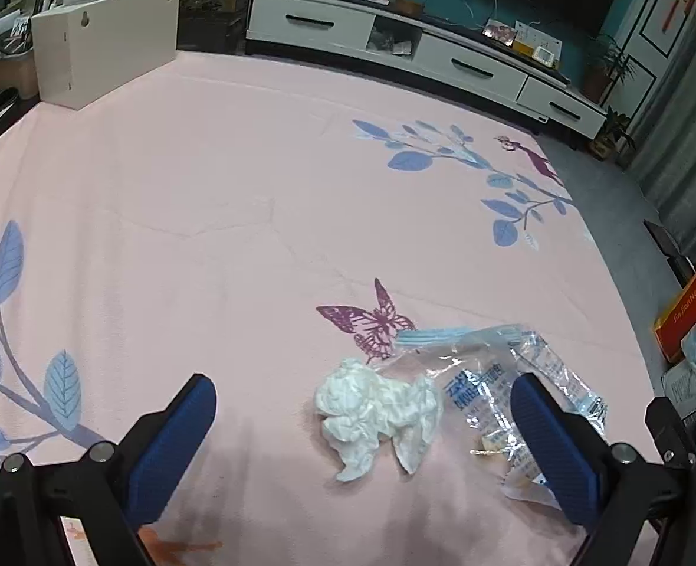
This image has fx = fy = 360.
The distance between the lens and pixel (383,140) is 13.6 in.
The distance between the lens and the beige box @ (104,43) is 10.3 in.
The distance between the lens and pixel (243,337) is 7.1 in.
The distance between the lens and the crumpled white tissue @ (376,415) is 5.7 in.
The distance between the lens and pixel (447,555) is 5.1 in.
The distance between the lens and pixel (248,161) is 10.8 in.
